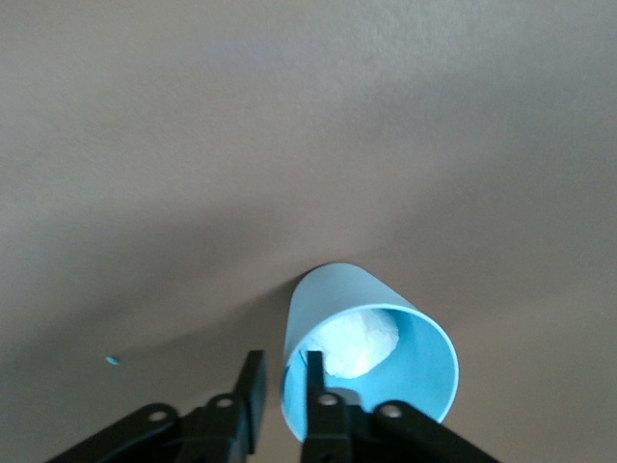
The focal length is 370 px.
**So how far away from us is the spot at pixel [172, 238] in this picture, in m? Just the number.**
0.209

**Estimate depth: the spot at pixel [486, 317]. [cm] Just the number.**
24.8

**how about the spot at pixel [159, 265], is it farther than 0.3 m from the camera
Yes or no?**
No

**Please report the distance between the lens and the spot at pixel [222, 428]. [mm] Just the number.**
99

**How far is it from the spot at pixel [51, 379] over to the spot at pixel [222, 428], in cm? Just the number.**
18.1

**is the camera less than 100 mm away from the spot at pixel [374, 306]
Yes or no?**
No

